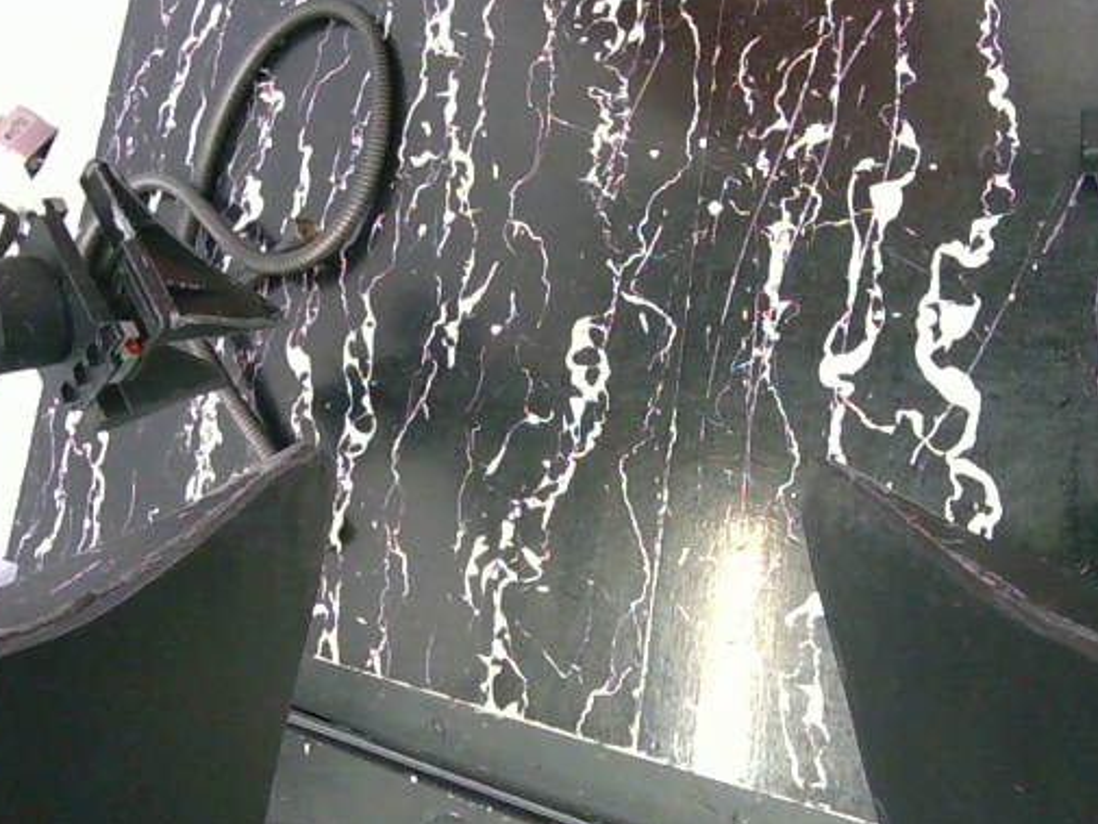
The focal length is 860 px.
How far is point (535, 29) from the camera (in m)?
0.50
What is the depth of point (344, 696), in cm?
48.8
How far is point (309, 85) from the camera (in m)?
0.60
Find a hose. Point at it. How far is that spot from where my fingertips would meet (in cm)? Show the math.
Where the fingertips would meet: pixel (557, 483), depth ≈ 14.9 cm
Hose: pixel (198, 211), depth ≈ 61.3 cm
Forward = object depth − fingertip depth = 61.3 − 14.9 = 46.4 cm
Right of the fingertips ≈ -26.5 cm
Down from the fingertips ≈ -13.5 cm
Distance = √(forward² + right² + down²) = √(46.4² + (-26.5)² + (-13.5)²) = 55.1 cm
